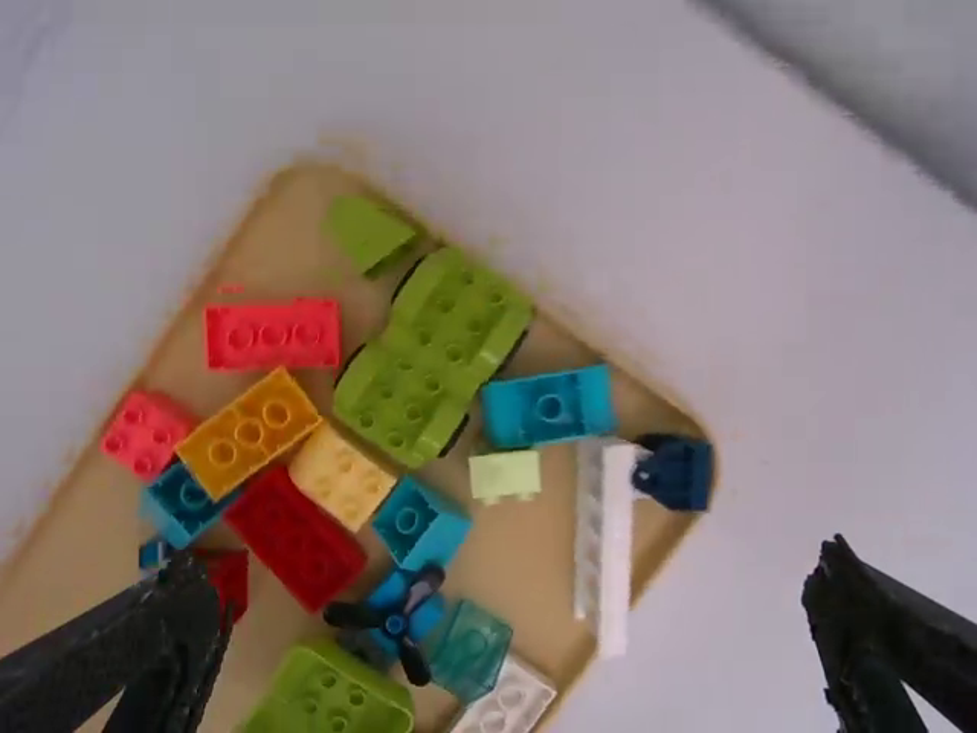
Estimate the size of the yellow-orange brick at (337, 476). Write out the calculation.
Real span ≈ 4.6 cm
Edges: (302, 448), (376, 507)
Span in pixels = √((376 - 302)² + (507 - 448)²) = 95 px
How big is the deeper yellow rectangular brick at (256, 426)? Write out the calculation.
Real span ≈ 6.5 cm
Edges: (193, 474), (302, 393)
Span in pixels = √((302 - 193)² + (474 - 393)²) = 136 px
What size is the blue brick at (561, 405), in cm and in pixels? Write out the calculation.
Real span ≈ 6.1 cm
Edges: (482, 418), (610, 398)
Span in pixels = √((610 - 482)² + (418 - 398)²) = 130 px
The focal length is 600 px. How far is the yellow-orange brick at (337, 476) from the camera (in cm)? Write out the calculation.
Distance from the camera = focal length · real span / span in pixels = 600 · 4.6 / 95 = 29.1 cm
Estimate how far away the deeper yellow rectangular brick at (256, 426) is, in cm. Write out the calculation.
Distance from the camera = focal length · real span / span in pixels = 600 · 6.5 / 136 = 28.7 cm
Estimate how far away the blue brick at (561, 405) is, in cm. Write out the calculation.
Distance from the camera = focal length · real span / span in pixels = 600 · 6.1 / 130 = 28.2 cm
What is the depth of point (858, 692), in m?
0.08
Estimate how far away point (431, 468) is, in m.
0.30
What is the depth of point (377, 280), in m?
0.30
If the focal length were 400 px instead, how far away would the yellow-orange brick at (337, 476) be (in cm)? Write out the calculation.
Distance from the camera = focal length · real span / span in pixels = 400 · 4.6 / 95 = 19.4 cm
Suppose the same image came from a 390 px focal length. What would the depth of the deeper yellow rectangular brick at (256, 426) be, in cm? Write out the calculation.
Distance from the camera = focal length · real span / span in pixels = 390 · 6.5 / 136 = 18.6 cm
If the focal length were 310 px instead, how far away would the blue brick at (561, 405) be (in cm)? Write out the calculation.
Distance from the camera = focal length · real span / span in pixels = 310 · 6.1 / 130 = 14.5 cm
